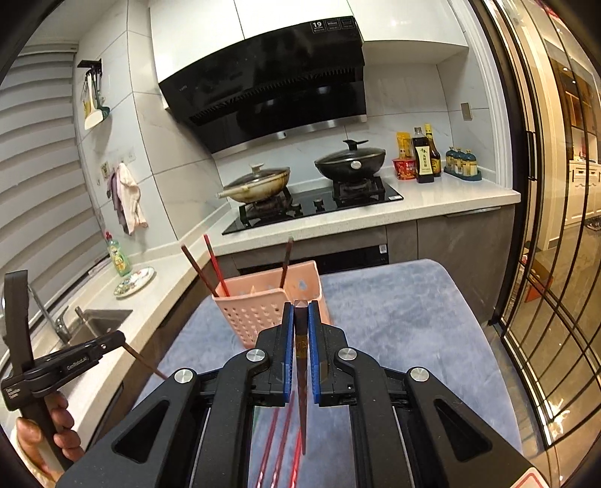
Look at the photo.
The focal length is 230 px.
Checking: how far is the point at (329, 85) from my camera right now?
Answer: About 89.2 centimeters.
camera to the point at (265, 304) distance pls
Answer: About 37.0 centimeters.
Which is nearer in depth, the point at (175, 319) or the point at (167, 235)?
Answer: The point at (175, 319).
